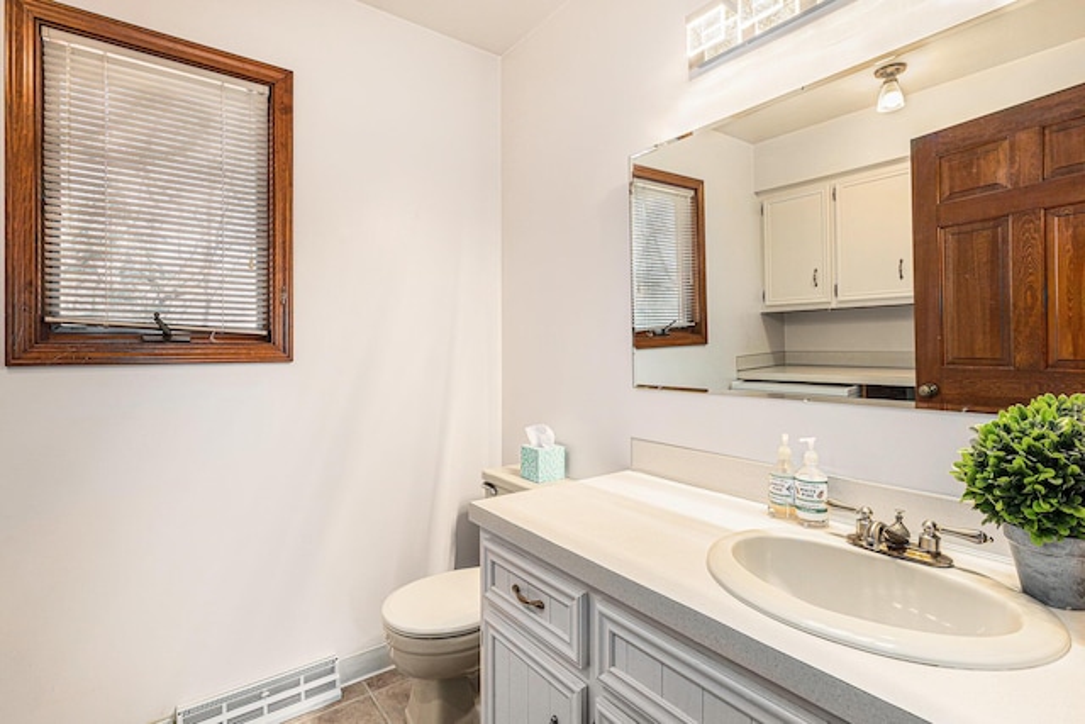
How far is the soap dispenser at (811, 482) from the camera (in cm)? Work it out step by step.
Edges: (812, 437), (811, 527)
Real size ≈ 19.5 cm
Size in the image = sqrt((812 - 811)^2 + (527 - 437)^2) = 90 px
Focal length ≈ 540 px
Depth = focal length * real size / size in the image = 540 * 19.5 / 90 = 117.0 cm
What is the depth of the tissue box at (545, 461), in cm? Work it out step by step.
Edges: (519, 464), (566, 464)
Real size ≈ 17.1 cm
Size in the image = 566 - 519 = 47 px
Depth = focal length * real size / size in the image = 540 * 17.1 / 47 = 196.5 cm
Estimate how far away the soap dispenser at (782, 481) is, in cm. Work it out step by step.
Edges: (782, 433), (782, 519)
Real size ≈ 19.7 cm
Size in the image = 519 - 433 = 86 px
Depth = focal length * real size / size in the image = 540 * 19.7 / 86 = 123.7 cm
